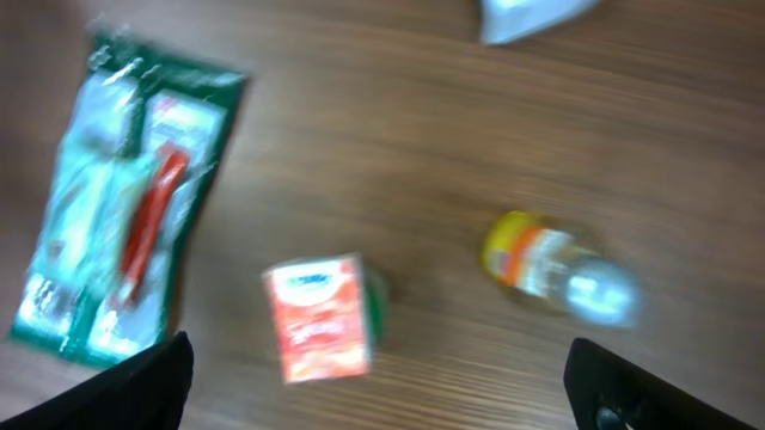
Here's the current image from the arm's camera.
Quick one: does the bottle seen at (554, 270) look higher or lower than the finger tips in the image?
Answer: higher
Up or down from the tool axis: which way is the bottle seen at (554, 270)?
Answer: down
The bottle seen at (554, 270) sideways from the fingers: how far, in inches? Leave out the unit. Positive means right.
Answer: 3.5
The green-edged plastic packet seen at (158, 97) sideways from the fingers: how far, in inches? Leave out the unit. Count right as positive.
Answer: -7.6
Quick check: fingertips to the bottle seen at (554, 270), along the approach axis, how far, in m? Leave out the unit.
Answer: 0.095
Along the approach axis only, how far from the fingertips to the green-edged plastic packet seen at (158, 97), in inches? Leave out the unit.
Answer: 10.7
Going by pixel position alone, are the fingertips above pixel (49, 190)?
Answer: no
